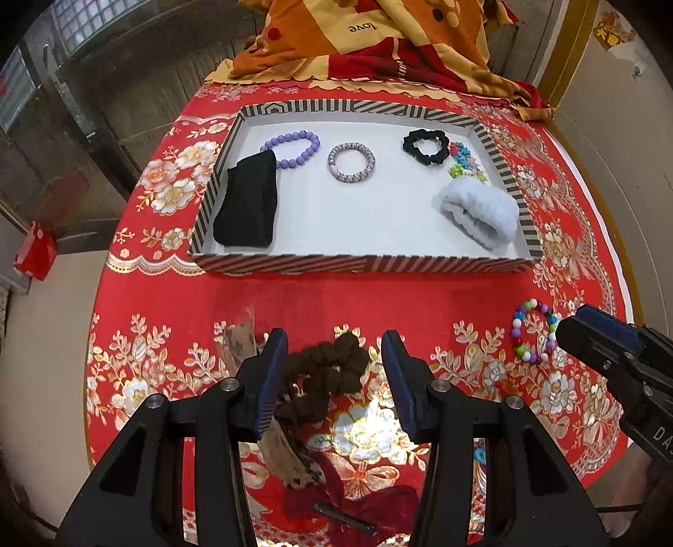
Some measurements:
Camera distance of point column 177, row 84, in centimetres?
~55.7 centimetres
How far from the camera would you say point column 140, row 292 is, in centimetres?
~21.6 centimetres
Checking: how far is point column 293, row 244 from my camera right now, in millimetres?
~234 millimetres
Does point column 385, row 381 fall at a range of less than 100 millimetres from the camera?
No
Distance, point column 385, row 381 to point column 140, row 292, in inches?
~9.9 inches
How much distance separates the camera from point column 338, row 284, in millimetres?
~221 millimetres
